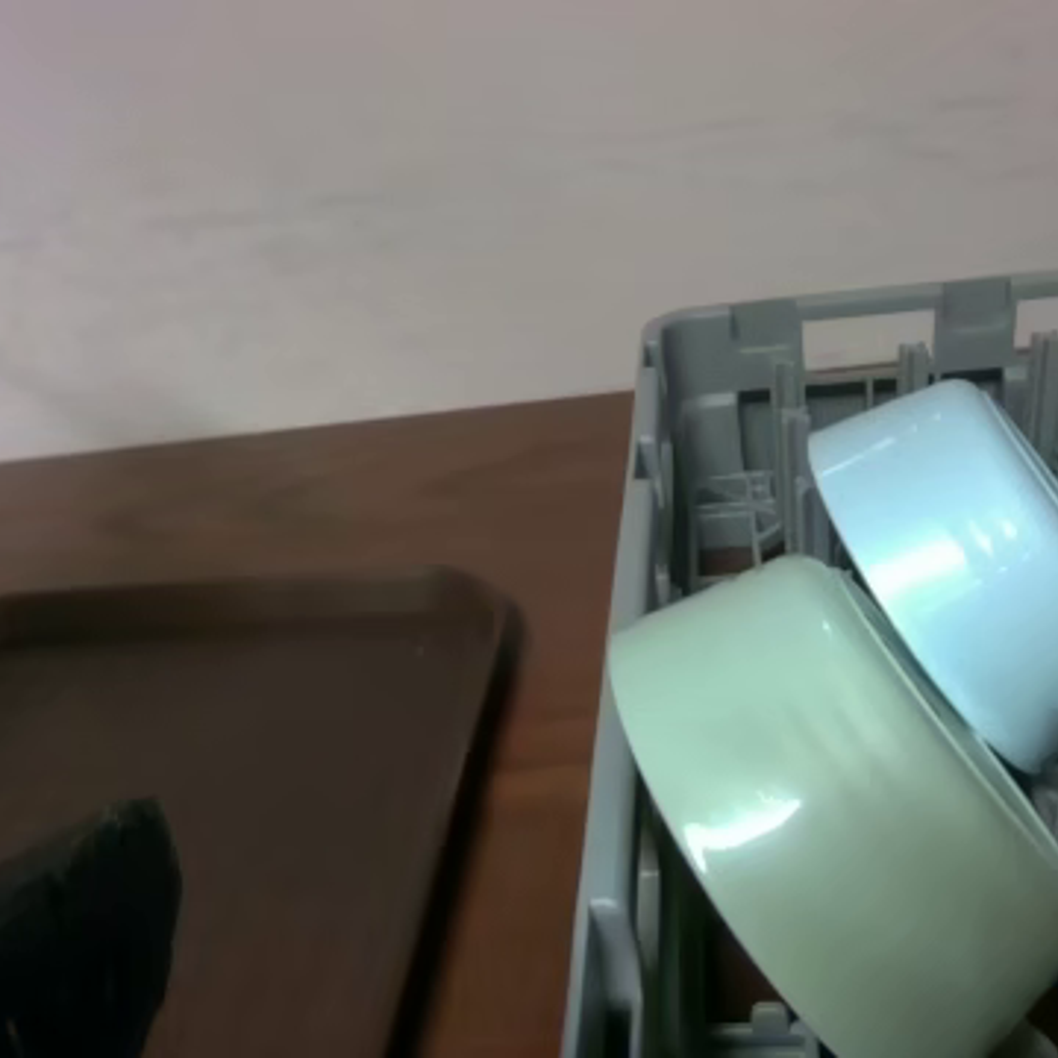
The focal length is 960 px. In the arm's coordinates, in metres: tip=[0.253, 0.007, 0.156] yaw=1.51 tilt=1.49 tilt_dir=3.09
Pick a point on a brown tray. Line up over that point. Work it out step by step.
Brown tray: at (271, 703)
Where the gripper would land: below the image
Error right in the image: about -0.170 m
Error up in the image: about 0.235 m
Image right, in the arm's axes = (cos(yaw), sin(yaw)) = (cos(1.51), sin(1.51)) = (0.061, 0.998)
Image up, in the arm's axes = (-sin(yaw), cos(yaw)) = (-0.998, 0.061)
Move = error right * image right + error up * image up = -0.170 * (0.061, 0.998) + 0.235 * (-0.998, 0.061) = (-0.245, -0.155) m
Target = tip + move = (0.253, 0.007) + (-0.245, -0.155) = (0.008, -0.148) m
Distance to move = sqrt((-0.245)^2 + (-0.155)^2) = 0.290 m
Lined up before moving (within 0.02 m)? 0.290 >= 0.02, so no
